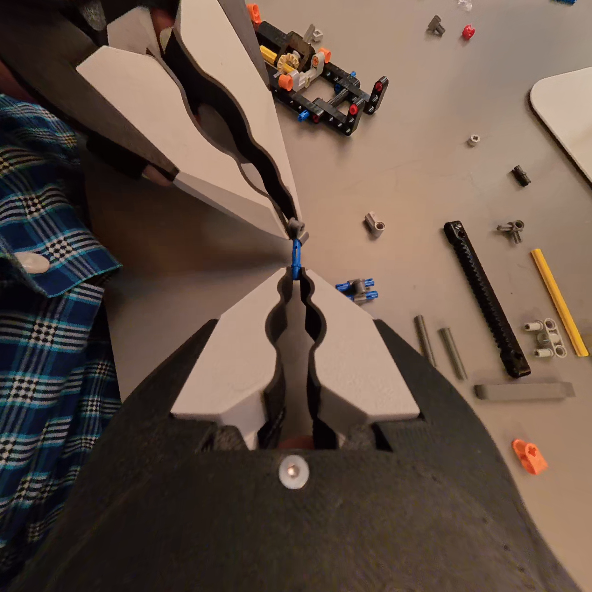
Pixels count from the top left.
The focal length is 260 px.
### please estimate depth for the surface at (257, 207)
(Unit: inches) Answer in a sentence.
The camera sees the surface at (257, 207) at a depth of 5.1 inches.

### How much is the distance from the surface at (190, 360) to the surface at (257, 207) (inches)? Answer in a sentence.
The real-world distance between the surface at (190, 360) and the surface at (257, 207) is approximately 3.3 inches.

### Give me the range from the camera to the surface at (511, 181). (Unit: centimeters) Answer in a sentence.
The distance between the lens and the surface at (511, 181) is 19.3 centimeters.

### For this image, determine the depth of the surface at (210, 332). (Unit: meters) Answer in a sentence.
The camera sees the surface at (210, 332) at a depth of 0.088 meters.

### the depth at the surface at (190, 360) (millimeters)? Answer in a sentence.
Seen from the camera, the surface at (190, 360) lies at a depth of 77 millimeters.

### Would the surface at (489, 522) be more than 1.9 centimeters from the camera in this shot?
Yes

